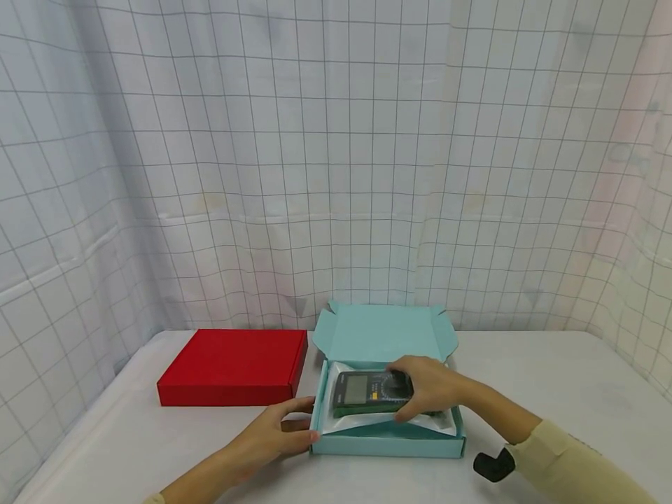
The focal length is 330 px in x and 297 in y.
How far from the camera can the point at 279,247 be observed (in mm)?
729

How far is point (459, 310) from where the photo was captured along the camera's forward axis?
816 mm

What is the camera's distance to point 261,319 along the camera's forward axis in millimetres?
823

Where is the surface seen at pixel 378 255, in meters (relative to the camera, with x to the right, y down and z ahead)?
(0.097, 0.008, 0.759)

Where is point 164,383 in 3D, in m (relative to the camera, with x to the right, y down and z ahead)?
(-0.288, 0.248, 0.601)

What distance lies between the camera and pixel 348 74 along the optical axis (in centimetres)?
60.3

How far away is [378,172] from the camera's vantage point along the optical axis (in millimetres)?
682

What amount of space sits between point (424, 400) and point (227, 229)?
20.65 inches

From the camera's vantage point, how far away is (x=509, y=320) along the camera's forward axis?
2.676 feet

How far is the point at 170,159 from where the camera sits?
65.8 centimetres

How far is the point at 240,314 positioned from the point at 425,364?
47.4 centimetres

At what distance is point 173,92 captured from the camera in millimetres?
616

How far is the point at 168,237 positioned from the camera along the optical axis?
712mm

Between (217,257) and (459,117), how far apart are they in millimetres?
592

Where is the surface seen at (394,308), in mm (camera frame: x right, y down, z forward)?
(140, 151, 792)

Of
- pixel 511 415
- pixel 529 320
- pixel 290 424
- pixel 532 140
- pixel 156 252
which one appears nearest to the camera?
pixel 511 415

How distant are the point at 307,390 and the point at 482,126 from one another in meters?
0.654

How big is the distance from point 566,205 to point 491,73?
34.5cm

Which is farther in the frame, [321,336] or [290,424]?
[321,336]

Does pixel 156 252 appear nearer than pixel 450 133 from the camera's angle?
No

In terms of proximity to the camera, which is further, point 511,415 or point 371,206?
point 371,206

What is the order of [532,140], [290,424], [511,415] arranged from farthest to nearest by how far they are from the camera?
[532,140] → [290,424] → [511,415]

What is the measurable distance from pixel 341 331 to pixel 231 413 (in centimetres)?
26.2
